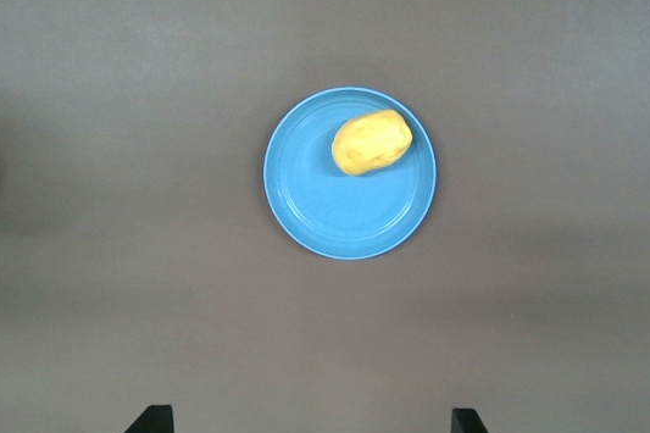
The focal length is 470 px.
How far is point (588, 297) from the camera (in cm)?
59.2
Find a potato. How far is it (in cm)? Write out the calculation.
Position in the image: (372, 143)
Endpoints: (332, 155), (410, 128)
Apparent size = sqrt((410 - 332)^2 + (155 - 128)^2) = 83 px
True size ≈ 9.0 cm
Depth = focal length * true size / apparent size = 470 * 9.0 / 83 = 51.0 cm
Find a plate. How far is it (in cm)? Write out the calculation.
Position in the image: (333, 209)
Endpoints: (262, 173), (437, 173)
Apparent size = 437 - 262 = 175 px
True size ≈ 20.1 cm
Depth = focal length * true size / apparent size = 470 * 20.1 / 175 = 54.0 cm
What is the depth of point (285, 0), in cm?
51.5
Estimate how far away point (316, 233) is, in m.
0.571
